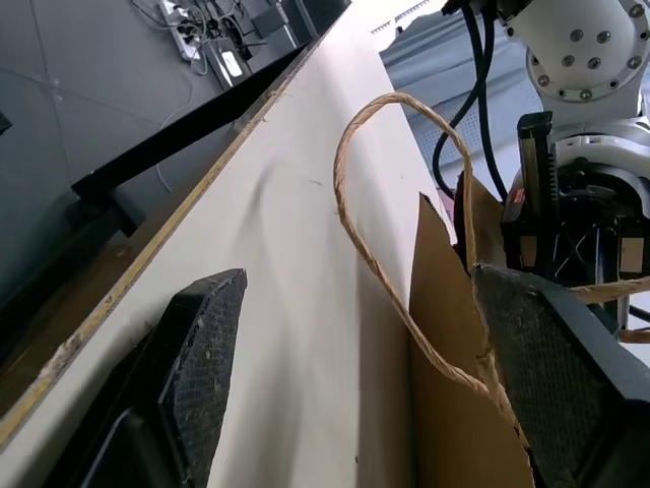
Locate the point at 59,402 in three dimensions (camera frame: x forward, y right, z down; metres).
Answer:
(0.063, -0.042, 0.025)

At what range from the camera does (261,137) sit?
156 millimetres

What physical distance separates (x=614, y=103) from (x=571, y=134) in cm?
2.4

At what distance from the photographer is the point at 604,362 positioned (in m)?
0.060

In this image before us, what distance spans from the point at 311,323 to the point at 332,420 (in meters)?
0.035

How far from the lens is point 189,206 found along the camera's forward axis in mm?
104

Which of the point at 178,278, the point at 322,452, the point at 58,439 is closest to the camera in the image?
the point at 58,439

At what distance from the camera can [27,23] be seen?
0.880 m

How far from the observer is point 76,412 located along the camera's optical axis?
0.065m

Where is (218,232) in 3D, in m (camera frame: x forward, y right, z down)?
(0.113, -0.029, -0.003)

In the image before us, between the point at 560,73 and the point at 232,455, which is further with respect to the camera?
the point at 560,73

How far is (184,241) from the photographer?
0.098 m

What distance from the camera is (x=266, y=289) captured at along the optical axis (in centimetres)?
13.0

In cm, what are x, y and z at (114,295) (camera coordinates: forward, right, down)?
(7.5, -3.9, 1.0)

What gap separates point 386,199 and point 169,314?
0.925 feet

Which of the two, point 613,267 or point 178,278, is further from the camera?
point 613,267

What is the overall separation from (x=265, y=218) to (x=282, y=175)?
1.19 inches

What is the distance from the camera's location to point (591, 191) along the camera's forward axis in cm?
17.5

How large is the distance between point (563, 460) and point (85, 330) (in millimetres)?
84

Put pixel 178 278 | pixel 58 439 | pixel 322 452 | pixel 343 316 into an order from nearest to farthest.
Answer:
pixel 58 439 → pixel 178 278 → pixel 322 452 → pixel 343 316

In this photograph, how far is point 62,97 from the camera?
0.903 m

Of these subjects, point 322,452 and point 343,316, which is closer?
point 322,452

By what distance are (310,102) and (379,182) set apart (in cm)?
12.4
